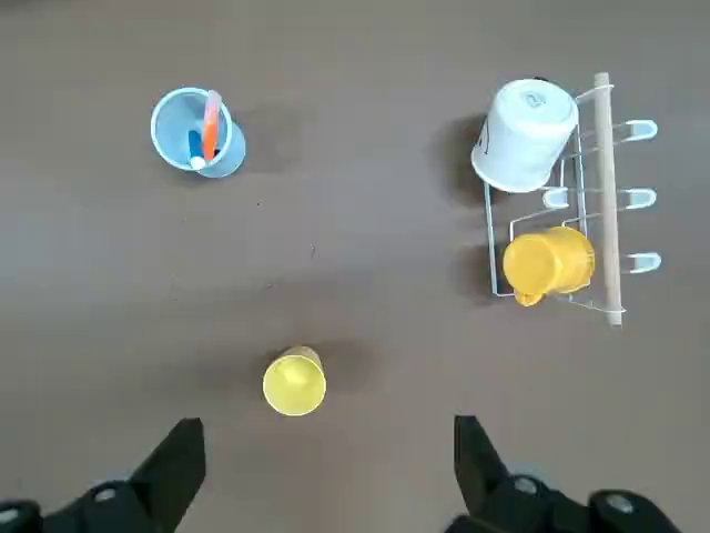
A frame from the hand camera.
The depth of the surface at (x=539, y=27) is 56.7 cm.
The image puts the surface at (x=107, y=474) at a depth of 60.9 cm.
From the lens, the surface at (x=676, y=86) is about 57.9 cm away.
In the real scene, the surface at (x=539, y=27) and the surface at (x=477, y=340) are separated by 43.0 cm, point to point.
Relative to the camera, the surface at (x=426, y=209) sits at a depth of 58.6 cm.
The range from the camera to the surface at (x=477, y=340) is 60.5 cm.
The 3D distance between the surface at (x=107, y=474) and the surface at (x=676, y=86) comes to 95.9 cm.
